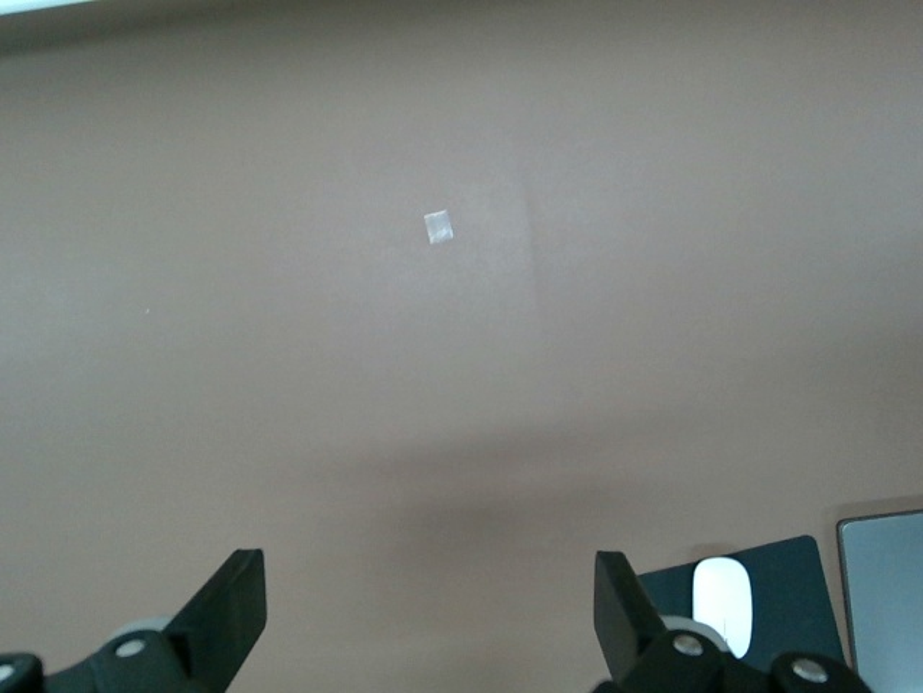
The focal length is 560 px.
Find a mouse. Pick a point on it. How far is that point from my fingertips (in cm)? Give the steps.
Where the fingertips would meet: pixel (430, 564), depth ≈ 16.4 cm
Mouse: pixel (723, 604), depth ≈ 57.2 cm
Ahead = object depth - fingertip depth = 57.2 - 16.4 = 40.8 cm
Right of the fingertips ≈ 27.6 cm
Down from the fingertips ≈ 19.7 cm
Straight-line distance = √(ahead² + right² + down²) = √(40.8² + 27.6² + 19.7²) = 53.1 cm
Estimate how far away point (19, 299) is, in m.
0.602
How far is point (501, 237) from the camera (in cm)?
57.2
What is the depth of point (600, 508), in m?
0.587
